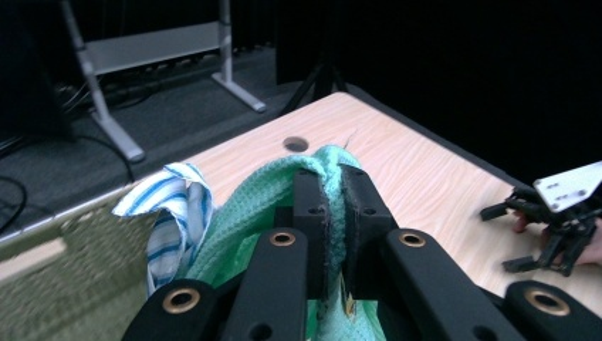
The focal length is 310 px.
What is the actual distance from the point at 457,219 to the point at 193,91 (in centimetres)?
179.5

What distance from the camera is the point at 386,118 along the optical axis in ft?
2.324

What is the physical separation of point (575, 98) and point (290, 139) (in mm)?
1234

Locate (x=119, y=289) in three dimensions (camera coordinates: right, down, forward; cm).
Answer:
(-21.0, 13.7, 35.5)

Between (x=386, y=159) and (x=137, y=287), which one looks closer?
(x=137, y=287)

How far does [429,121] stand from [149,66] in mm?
1752

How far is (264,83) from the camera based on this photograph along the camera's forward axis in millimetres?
2133

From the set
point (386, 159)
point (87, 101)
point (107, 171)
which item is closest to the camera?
point (386, 159)

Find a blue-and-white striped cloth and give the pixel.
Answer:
[173,213]

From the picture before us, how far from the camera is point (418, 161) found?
0.610m

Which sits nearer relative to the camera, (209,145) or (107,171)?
(107,171)

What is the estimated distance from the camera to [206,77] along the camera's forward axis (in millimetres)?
2071

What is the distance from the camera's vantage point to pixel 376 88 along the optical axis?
1818 millimetres

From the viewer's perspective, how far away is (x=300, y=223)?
78mm

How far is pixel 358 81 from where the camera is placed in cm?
188.0

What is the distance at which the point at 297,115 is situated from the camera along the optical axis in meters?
0.671

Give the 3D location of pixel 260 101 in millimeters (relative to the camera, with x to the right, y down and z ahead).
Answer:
(-249, -423, 1888)

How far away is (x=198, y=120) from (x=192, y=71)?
0.565 meters
